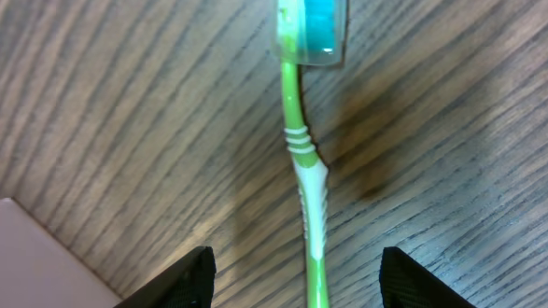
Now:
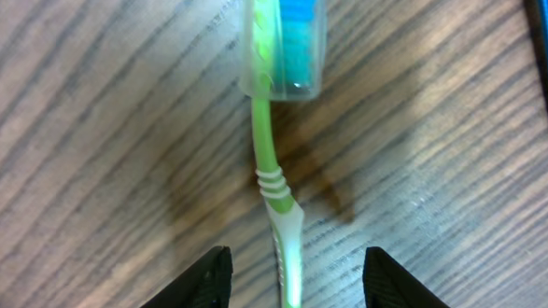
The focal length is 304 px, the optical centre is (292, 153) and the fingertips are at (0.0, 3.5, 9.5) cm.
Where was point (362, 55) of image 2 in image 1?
[413, 24]
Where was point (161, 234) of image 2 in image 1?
[232, 197]
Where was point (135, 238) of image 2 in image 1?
[212, 200]
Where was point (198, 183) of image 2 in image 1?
[263, 151]
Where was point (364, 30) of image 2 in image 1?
[413, 0]
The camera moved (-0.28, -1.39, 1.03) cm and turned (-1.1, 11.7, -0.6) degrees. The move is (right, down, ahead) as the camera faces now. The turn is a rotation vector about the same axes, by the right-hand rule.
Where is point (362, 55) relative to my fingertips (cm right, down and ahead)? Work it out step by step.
In image 1: (413, 24)
Lens distortion: small
Without the rotation = (413, 24) rotated by (1.1, -11.7, 0.6) degrees = (348, 26)
Shift in y = 26 - 55 = -29 px
Pixels from centre = 26 - 153 = -127 px
Depth = (focal length × move down - pixels from centre × move ahead) / shift = (304 × (-1.39) - (-127) × 1.03) / (-29) = (-422.56 - (-130.81)) / (-29) = -291.75 / (-29) = 10.1 cm
Right of the camera = (x - centre x) × depth / focal length = (362 - 292) × 10.1 / 304 = 2.3 cm
Down from the camera = (y - centre y) × depth / focal length = (55 - 153) × 10.1 / 304 = -3.3 cm
From the fingertips = (right, down, depth) - fingertips = (2.3, -3.3, 10.1) - (0.0, 3.5, 9.5) = (2.3, -6.8, 0.6) cm
Between the fingers? no
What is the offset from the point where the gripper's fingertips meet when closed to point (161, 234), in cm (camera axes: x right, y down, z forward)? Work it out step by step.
In image 1: (232, 197)
Lens distortion: small
Without the rotation = (232, 197) rotated by (1.1, -11.7, 0.6) degrees = (164, 193)
Shift in y = 193 - 234 = -41 px
Pixels from centre = 193 - 153 = 40 px
Depth = (focal length × move down - pixels from centre × move ahead) / shift = (304 × (-1.39) - 40 × 1.03) / (-41) = (-422.56 - 41.2) / (-41) = -463.76 / (-41) = 11.3 cm
Right of the camera = (x - centre x) × depth / focal length = (161 - 292) × 11.3 / 304 = -4.9 cm
Down from the camera = (y - centre y) × depth / focal length = (234 - 153) × 11.3 / 304 = 3.0 cm
From the fingertips = (right, down, depth) - fingertips = (-4.9, 3.0, 11.3) - (0.0, 3.5, 9.5) = (-4.9, -0.5, 1.8) cm
Between the fingers? no
